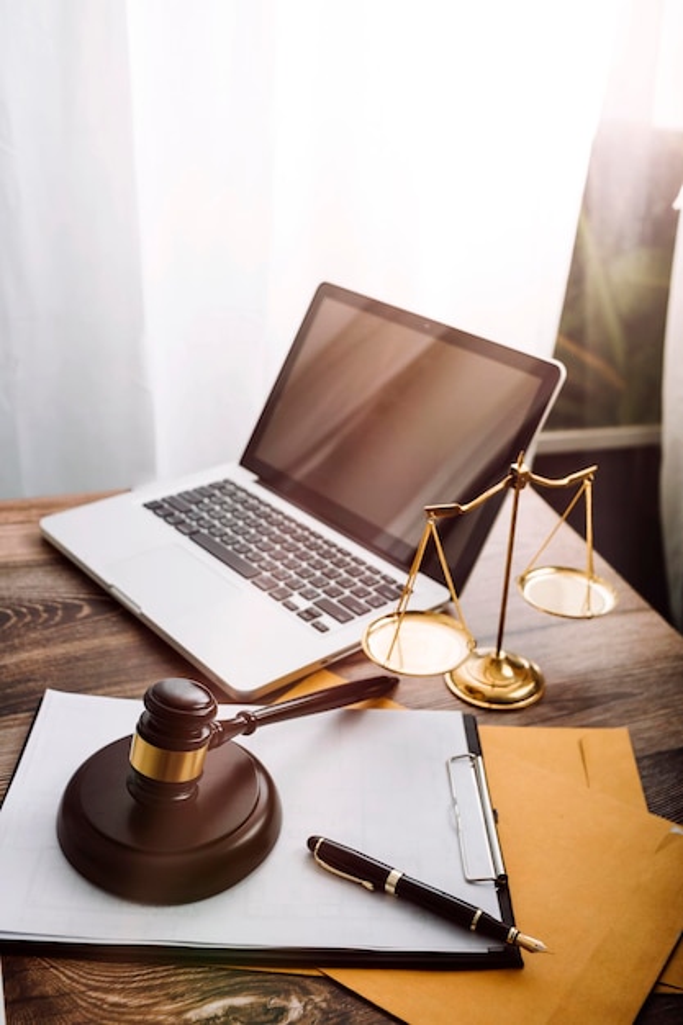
Prompt: need width of the black pen near <415, 893>
I need it in cm.
Response: 1.2 cm

Prompt: Work out whether the laptop keyboard near <279, 552> or the round sound block near <169, 829> is the more distant one.
A. the round sound block
B. the laptop keyboard
Response: B

Prompt: Not the length, the width: how wide is the round sound block near <169, 829>?
A. 12.8 cm
B. 8.1 cm
C. 20.4 cm
D. 32.3 cm
Response: A

Prompt: Tell me how long the black pen near <415, 893> is, end to end.
A. 2.5 cm
B. 8.2 cm
C. 4.5 cm
D. 14.8 cm
Response: D

Prompt: What's the camera's distance to the black pen near <415, 893>?
A. 57.5 cm
B. 92.3 cm
C. 148.3 cm
D. 238.2 cm
Response: B

Prompt: I need to know which is nearer the camera, the metal clipboard clip near <475, 821> or the laptop near <321, 495>.
A. the metal clipboard clip
B. the laptop
Response: A

